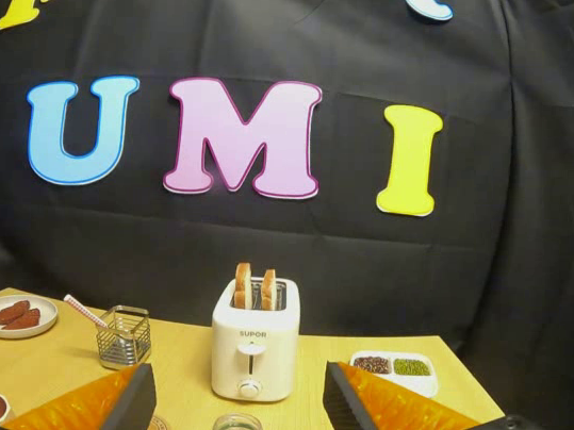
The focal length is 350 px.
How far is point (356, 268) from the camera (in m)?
0.788
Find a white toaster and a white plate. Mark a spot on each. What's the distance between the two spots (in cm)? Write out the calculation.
White toaster: pixel (251, 331), depth ≈ 44.0 cm
White plate: pixel (5, 301), depth ≈ 69.8 cm
Difference across the image ≈ 60.1 cm
Depth difference = 69.8 - 44.0 = 25.8 cm
Distance = sqrt(difference across the image^2 + depth difference^2) = sqrt(60.1^2 + 25.8^2) = 65.4 cm
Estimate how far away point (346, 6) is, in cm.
70.1
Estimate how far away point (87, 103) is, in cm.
78.1
